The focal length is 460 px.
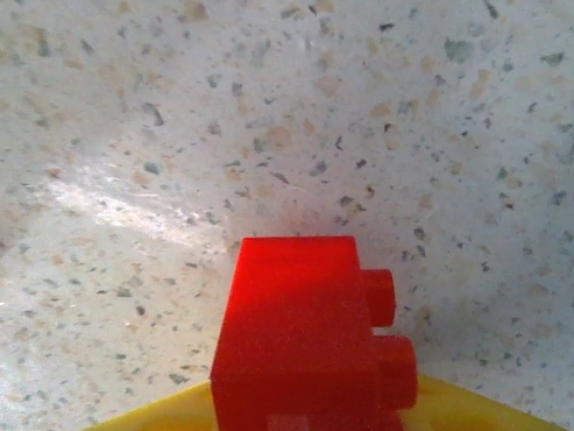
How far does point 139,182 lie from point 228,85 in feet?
0.089

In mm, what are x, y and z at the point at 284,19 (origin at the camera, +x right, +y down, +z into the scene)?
(0, -31, 73)

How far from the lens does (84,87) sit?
84 mm

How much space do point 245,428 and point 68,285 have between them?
6.7 cm

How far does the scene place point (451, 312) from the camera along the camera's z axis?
0.301 ft

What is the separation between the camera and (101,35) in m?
0.079

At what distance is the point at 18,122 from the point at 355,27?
0.215ft

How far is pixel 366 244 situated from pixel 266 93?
3.4 centimetres

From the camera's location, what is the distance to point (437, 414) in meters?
0.069

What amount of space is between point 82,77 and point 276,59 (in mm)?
35

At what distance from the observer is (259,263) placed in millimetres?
75

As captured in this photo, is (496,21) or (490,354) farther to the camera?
(490,354)

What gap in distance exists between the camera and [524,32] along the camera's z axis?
68 mm

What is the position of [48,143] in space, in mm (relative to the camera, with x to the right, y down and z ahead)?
(-46, -14, 90)

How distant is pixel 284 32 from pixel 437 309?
6.1cm

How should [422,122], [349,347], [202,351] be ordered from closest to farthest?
[349,347], [422,122], [202,351]

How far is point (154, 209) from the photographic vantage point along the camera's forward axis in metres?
0.093

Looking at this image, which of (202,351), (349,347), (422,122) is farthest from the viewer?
(202,351)

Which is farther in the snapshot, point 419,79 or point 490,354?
point 490,354

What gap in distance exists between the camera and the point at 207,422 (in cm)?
7.0

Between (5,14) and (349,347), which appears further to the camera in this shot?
(5,14)

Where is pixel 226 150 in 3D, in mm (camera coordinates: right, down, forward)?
(-11, -12, 84)

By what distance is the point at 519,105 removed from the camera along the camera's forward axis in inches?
2.86
